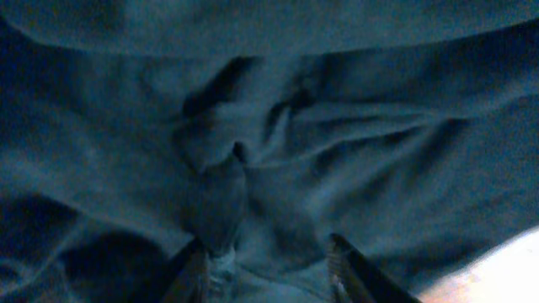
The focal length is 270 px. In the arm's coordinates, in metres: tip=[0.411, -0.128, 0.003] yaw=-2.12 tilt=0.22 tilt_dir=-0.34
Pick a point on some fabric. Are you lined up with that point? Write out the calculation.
Fabric: at (264, 125)
Spot straight below the gripper: (268, 241)
Gap right in the picture ≈ -0.001 m
Gap up in the picture ≈ 0.043 m
Picture right, in the arm's axes = (cos(yaw), sin(yaw)) = (cos(-2.12), sin(-2.12)) = (-0.522, -0.853)
Picture up, in the arm's axes = (-sin(yaw), cos(yaw)) = (0.853, -0.522)
Move = gap right × picture right + gap up × picture up = -0.001 × (-0.522, -0.853) + 0.043 × (0.853, -0.522) = (0.037, -0.022) m
Goal = tip + move = (0.411, -0.128) + (0.037, -0.022) = (0.448, -0.150) m
Length of the move = √(0.037² + (-0.022)²) = 0.043 m
Lined up (within 0.02 m)? 0.043 ≥ 0.02, so no
